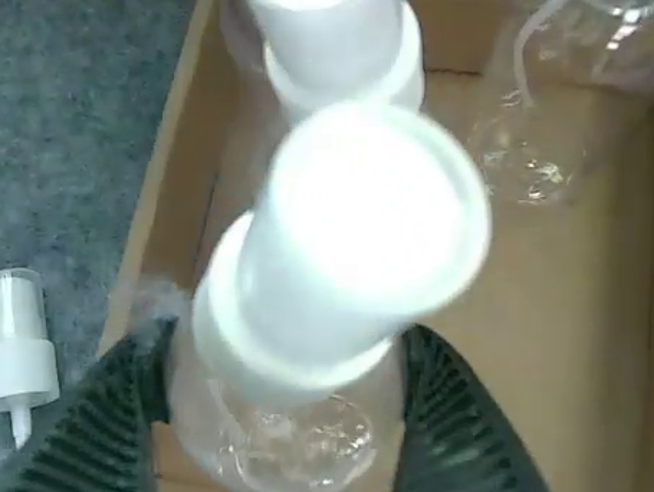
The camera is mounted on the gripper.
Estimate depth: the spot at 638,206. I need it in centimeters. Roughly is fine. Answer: 21 cm
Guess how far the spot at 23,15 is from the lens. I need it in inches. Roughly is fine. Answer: 10 in
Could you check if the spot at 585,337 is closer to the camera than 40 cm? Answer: yes
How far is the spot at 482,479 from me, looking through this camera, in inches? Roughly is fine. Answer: 3 in
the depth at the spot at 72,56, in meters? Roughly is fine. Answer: 0.24 m
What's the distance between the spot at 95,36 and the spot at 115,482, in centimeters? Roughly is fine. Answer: 20 cm
